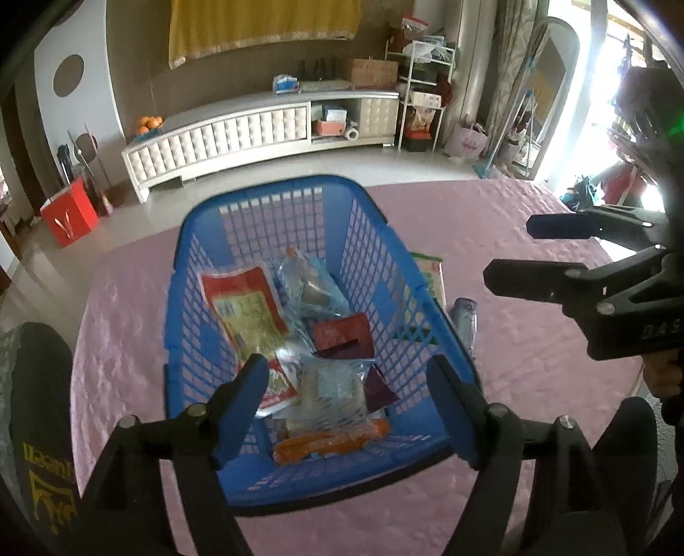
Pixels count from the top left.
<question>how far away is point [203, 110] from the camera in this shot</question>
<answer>Around 1066 millimeters</answer>
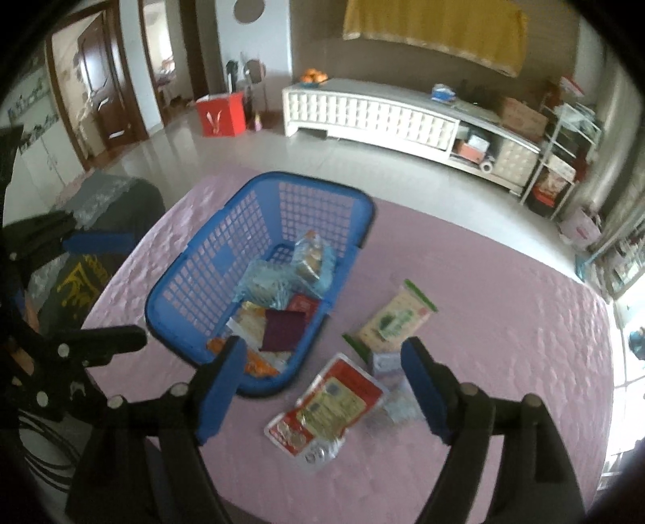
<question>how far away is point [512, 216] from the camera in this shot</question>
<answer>Around 1089 millimeters</answer>
